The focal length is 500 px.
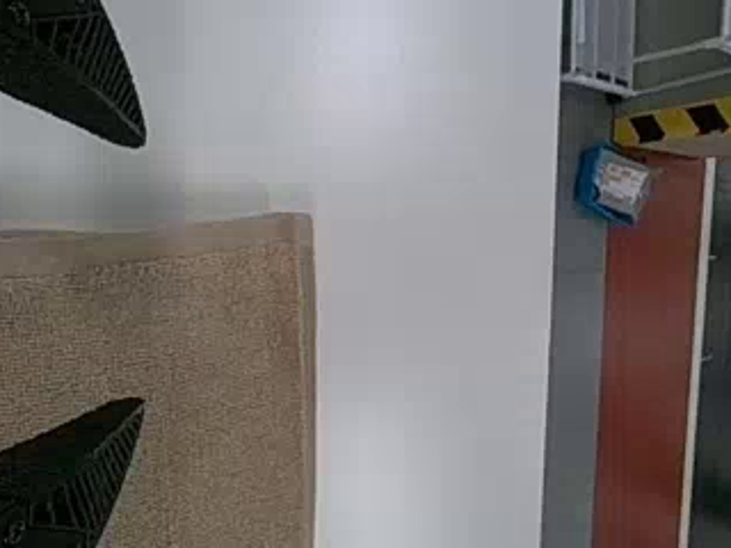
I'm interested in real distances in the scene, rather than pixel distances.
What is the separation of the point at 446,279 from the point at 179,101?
0.203 meters

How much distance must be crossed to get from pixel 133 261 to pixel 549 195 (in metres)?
0.313

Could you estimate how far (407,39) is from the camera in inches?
12.33

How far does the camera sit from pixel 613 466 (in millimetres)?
2144

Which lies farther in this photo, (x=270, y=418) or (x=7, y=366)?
(x=270, y=418)

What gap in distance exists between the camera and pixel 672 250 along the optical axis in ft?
7.573

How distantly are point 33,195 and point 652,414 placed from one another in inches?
104.59

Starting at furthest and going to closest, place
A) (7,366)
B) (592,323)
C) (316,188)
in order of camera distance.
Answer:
(592,323) → (316,188) → (7,366)

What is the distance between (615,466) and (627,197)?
117.1cm

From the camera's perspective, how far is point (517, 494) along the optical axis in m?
0.408

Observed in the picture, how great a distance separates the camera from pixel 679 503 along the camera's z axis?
2.585 m

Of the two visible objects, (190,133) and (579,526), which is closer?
(190,133)

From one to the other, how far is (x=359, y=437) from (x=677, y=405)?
8.855ft

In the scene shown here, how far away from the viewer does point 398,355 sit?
12.93 inches

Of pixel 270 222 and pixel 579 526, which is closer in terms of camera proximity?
pixel 270 222

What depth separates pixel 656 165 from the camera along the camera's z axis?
2154 millimetres

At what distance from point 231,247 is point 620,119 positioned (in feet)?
6.571

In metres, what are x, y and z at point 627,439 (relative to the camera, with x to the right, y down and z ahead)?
(1.133, 0.720, 2.197)

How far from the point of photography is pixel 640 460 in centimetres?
229.1

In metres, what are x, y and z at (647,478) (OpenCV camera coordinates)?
(1.304, 0.949, 2.346)

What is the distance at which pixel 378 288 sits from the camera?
12.41 inches

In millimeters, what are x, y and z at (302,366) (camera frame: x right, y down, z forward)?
(-34, 50, 265)

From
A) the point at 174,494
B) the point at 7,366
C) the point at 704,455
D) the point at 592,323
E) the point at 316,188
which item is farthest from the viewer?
the point at 704,455
